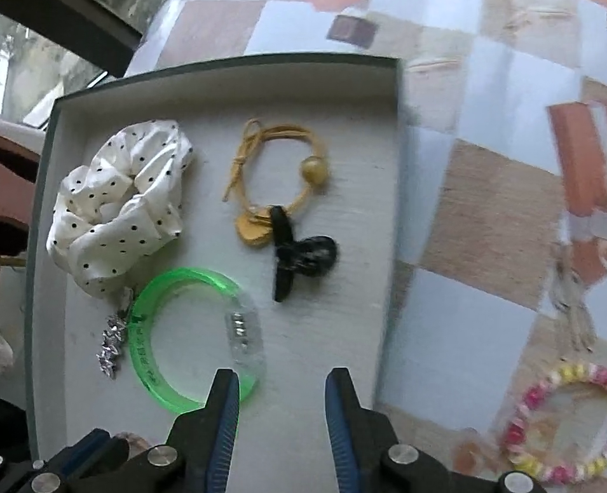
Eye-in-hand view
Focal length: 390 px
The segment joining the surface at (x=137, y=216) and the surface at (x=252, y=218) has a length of 5 cm.
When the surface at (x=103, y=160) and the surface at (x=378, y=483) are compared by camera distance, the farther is the surface at (x=103, y=160).
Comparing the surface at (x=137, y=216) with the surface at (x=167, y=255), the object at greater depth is the surface at (x=167, y=255).
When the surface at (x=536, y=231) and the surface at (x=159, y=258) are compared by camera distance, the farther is the surface at (x=159, y=258).
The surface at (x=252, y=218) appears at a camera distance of 19 cm.
